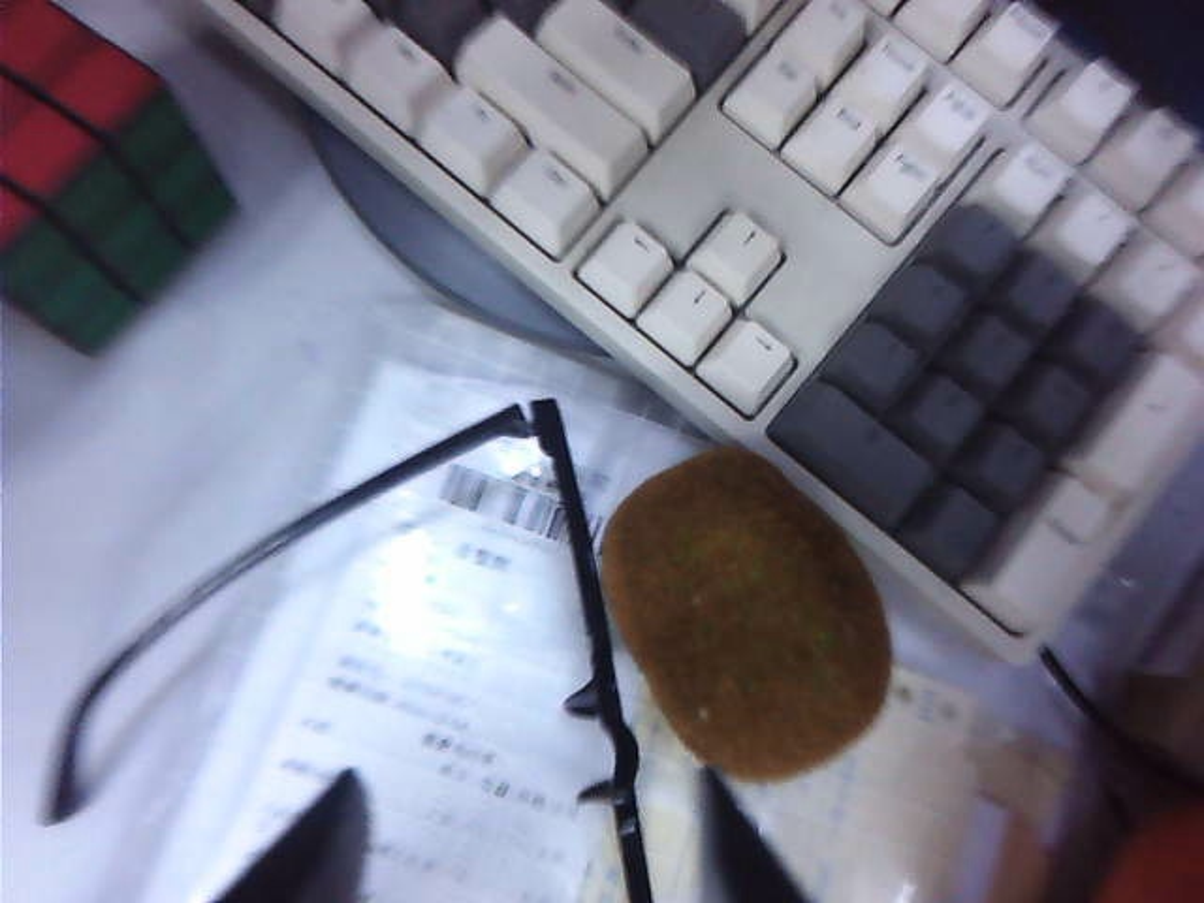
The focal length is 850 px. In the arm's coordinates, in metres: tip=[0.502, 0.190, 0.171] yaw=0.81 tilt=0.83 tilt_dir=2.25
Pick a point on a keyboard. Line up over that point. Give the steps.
Keyboard: pixel (849, 226)
Going straight down, the gripper lands at: (513, 726)
Offset right in the image ≈ 0.077 m
Offset up in the image ≈ 0.122 m
Image right, in the arm's axes = (cos(yaw), sin(yaw)) = (cos(0.81), sin(0.81)) = (0.689, 0.724)
Image up, in the arm's axes = (-sin(yaw), cos(yaw)) = (-0.724, 0.689)
Move = offset right · image right + offset up · image up = 0.077 · (0.689, 0.724) + 0.122 · (-0.724, 0.689) = (-0.035, 0.140) m
Target = tip + move = (0.502, 0.190) + (-0.035, 0.140) = (0.467, 0.330) m
Length of the move = √((-0.035)² + 0.140²) = 0.144 m
Lined up already (within 0.02 m)? 0.144 ≥ 0.02, so no
